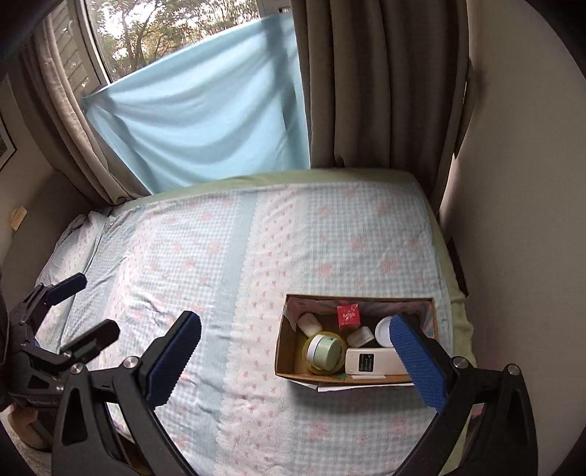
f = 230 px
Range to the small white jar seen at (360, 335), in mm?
433mm

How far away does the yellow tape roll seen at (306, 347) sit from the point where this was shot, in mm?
449mm

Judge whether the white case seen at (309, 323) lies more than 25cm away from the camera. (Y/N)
Y

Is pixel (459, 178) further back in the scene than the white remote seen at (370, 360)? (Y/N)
Y

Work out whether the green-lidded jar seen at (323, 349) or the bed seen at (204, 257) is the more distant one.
the bed

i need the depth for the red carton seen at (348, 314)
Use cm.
41.5cm

